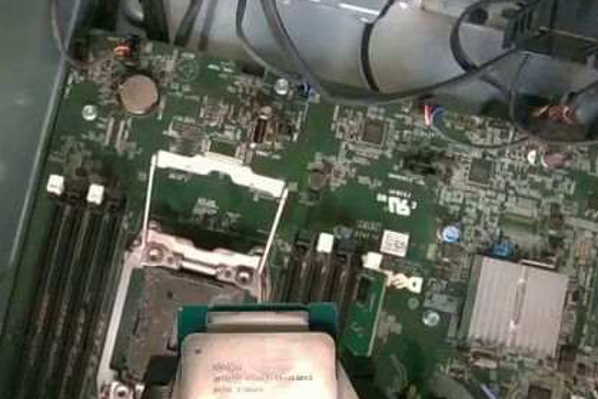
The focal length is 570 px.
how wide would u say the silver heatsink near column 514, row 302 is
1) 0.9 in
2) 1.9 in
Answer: 2) 1.9 in
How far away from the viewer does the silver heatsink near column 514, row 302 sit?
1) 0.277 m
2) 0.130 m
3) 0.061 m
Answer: 1) 0.277 m
